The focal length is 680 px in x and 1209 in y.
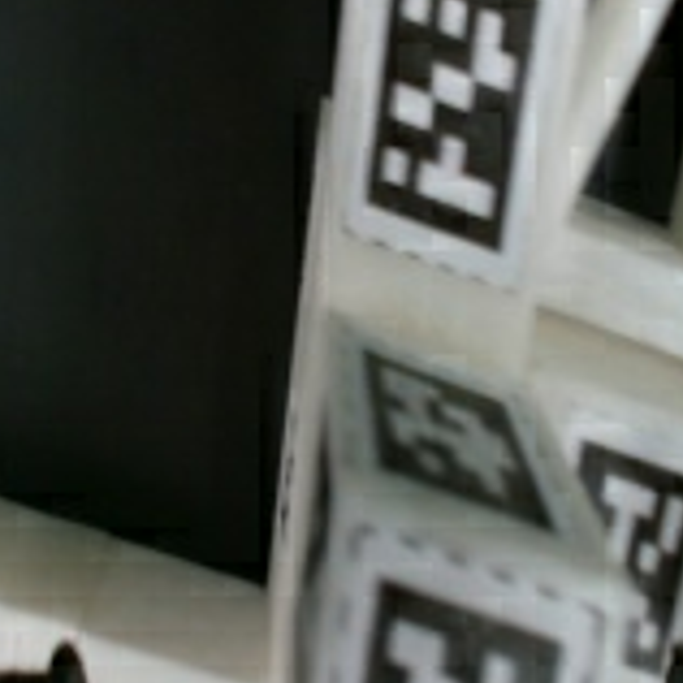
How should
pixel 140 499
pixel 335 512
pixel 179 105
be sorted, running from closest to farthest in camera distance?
1. pixel 335 512
2. pixel 179 105
3. pixel 140 499

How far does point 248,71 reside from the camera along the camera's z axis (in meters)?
0.189

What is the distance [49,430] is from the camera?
209 millimetres

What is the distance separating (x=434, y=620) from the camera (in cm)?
6.9

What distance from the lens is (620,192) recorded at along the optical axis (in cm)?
19.6

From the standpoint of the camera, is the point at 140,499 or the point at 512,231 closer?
the point at 512,231

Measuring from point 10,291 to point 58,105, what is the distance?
35mm

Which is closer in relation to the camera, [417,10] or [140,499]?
[417,10]

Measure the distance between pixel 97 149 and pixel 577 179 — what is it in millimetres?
139

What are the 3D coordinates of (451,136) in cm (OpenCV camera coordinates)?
(1.5, -1.6, 9.3)

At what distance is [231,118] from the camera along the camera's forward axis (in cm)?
19.1

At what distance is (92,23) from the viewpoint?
0.611 ft

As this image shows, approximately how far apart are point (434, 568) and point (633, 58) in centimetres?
5.9

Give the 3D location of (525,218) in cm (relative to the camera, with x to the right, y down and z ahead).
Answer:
(2.5, -1.0, 9.5)

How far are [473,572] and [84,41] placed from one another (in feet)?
0.515

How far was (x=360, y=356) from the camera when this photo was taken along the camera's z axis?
9.1 centimetres

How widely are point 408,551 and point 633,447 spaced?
51 mm

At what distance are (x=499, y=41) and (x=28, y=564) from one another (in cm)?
16.8

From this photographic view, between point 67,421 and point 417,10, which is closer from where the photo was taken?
point 417,10

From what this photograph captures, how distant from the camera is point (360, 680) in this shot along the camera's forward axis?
7.0 centimetres

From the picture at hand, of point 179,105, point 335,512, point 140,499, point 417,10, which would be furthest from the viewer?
point 140,499

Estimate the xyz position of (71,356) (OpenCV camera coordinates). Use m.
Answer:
(-0.081, 0.003, 0.204)

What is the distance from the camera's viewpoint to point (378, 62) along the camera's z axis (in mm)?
90
